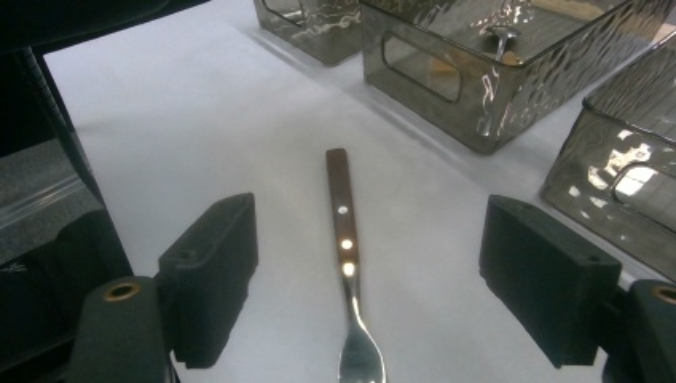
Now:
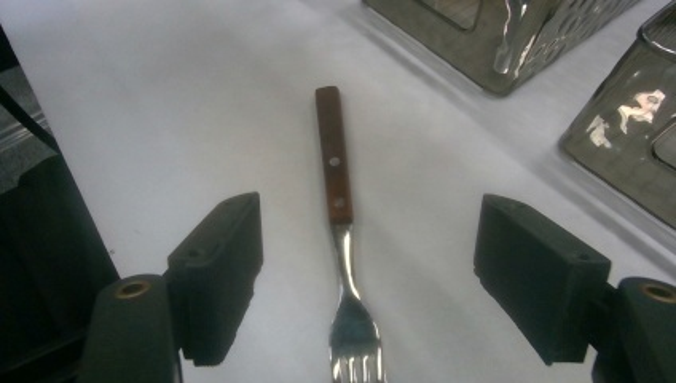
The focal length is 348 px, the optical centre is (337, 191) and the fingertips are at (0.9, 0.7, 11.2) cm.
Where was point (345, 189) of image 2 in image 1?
[353, 232]
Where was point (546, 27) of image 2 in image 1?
[515, 99]
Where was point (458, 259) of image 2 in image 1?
[456, 294]
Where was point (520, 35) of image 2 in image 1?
[497, 106]
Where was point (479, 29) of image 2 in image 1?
[462, 101]
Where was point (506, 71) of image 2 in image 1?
[487, 134]
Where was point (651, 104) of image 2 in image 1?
[606, 159]
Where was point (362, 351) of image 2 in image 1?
[368, 378]
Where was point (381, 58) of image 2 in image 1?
[383, 125]
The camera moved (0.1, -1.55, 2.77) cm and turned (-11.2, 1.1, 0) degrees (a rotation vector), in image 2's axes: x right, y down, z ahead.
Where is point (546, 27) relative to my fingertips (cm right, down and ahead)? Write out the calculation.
In image 1: (515, 99)
Lens distortion: small
Without the rotation = (515, 99) rotated by (11.2, -1.1, 0) degrees = (520, 23)
Shift in x = 520 − 546 = -26 px
Pixels from centre = 520 − 337 = 183 px
Depth = (focal length × move right − pixels from centre × move ahead) ÷ shift = (348 × 0.1 − 183 × 2.77) ÷ (-26) = (34.8 − 506.91) ÷ (-26) = -472.11 ÷ (-26) = 18.2 cm
Right of the camera = (x − centre x) × depth ÷ focal length = (546 − 337) × 18.2 ÷ 348 = 10.9 cm
Down from the camera = (y − centre y) × depth ÷ focal length = (27 − 191) × 18.2 ÷ 348 = -8.6 cm
From the fingertips = (right, down, depth) − fingertips = (10.9, -8.6, 18.2) − (0.9, 0.7, 11.2) = (10.0, -9.3, 7.0) cm
Between the fingers? no
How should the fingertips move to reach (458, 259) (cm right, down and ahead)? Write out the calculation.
In image 1: (456, 294)
Lens distortion: small
Without the rotation = (456, 294) rotated by (11.2, -1.1, 0) degrees = (444, 223)
Shift in y = 223 − 259 = -36 px
Pixels from centre = 223 − 191 = 32 px
Depth = (focal length × move down − pixels from centre × move ahead) ÷ shift = (348 × (-1.55) − 32 × 2.77) ÷ (-36) = (-539.4 − 88.64) ÷ (-36) = -628.04 ÷ (-36) = 17.4 cm
Right of the camera = (x − centre x) × depth ÷ focal length = (458 − 337) × 17.4 ÷ 348 = 6.0 cm
Down from the camera = (y − centre y) × depth ÷ focal length = (259 − 191) × 17.4 ÷ 348 = 3.4 cm
From the fingertips = (right, down, depth) − fingertips = (6.0, 3.4, 17.4) − (0.9, 0.7, 11.2) = (5.1, 2.7, 6.2) cm
Between the fingers? no
